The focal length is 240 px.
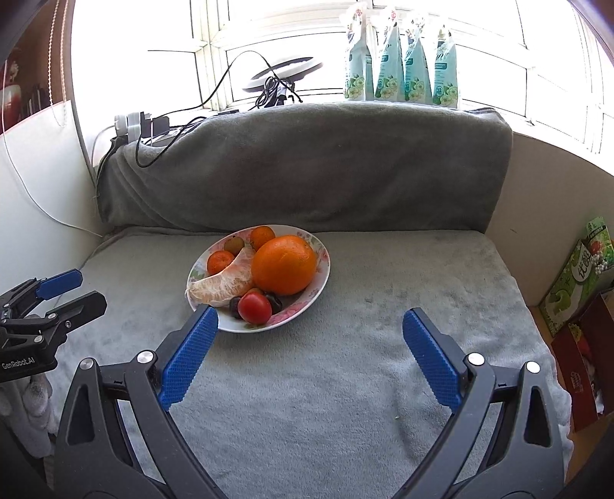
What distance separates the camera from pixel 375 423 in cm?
14.4

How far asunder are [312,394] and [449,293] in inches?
7.56

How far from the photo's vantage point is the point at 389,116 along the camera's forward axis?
255 millimetres

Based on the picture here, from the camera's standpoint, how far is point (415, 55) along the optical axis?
31.4 cm

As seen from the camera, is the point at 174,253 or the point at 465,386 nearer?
the point at 465,386

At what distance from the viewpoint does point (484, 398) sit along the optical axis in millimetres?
44

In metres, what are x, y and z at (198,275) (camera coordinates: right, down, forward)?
(-0.142, 0.042, 0.280)

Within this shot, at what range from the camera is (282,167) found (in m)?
0.32

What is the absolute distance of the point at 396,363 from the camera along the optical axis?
0.615 ft

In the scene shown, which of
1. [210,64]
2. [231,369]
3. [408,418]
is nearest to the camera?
[408,418]

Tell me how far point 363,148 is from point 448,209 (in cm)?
16.1

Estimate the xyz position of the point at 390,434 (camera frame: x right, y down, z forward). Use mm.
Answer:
(65, 152, 133)

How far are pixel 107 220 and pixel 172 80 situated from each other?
2.205 ft

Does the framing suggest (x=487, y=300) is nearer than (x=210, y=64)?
Yes

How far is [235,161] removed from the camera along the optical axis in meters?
0.30

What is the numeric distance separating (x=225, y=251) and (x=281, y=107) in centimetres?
20.6

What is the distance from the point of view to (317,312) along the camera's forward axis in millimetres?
251
